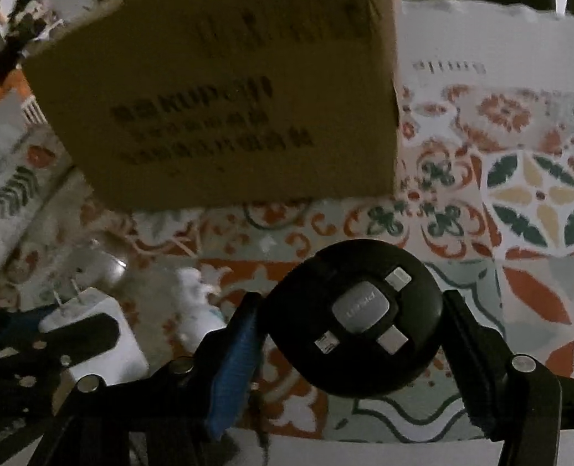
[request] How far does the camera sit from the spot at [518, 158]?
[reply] 20.5 cm
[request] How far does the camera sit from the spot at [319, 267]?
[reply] 10.9 cm
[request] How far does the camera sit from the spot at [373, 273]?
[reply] 10.2 cm
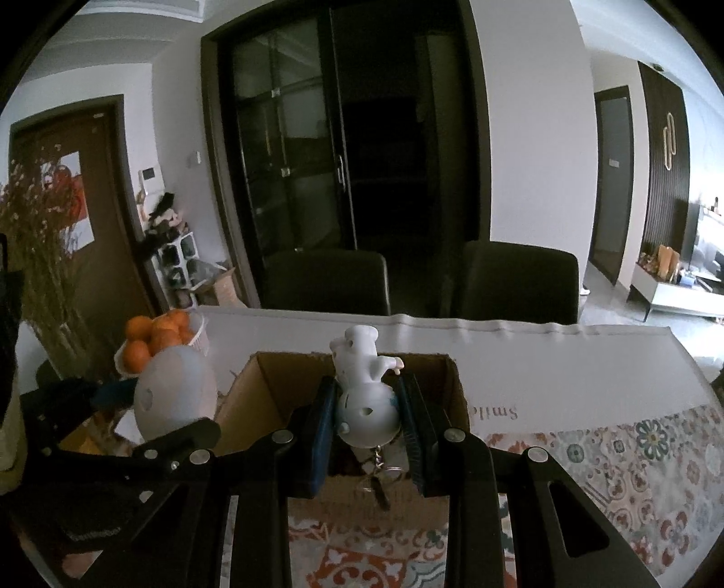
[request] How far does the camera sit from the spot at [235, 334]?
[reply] 63.1 cm
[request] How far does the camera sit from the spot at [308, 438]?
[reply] 7.7 cm
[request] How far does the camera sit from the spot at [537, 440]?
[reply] 31.6 cm
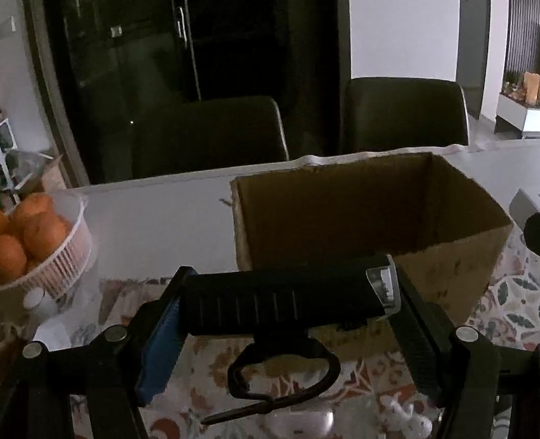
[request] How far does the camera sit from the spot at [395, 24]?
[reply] 115.6 cm
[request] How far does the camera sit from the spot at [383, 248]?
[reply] 39.0 cm
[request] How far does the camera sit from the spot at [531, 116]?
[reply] 178.3 cm
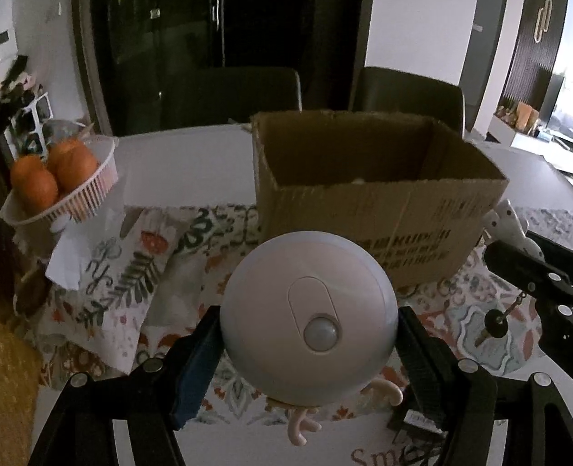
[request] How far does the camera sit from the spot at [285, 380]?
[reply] 8.7 cm
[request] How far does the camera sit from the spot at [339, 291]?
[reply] 9.4 cm
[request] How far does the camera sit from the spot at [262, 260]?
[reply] 10.2 cm
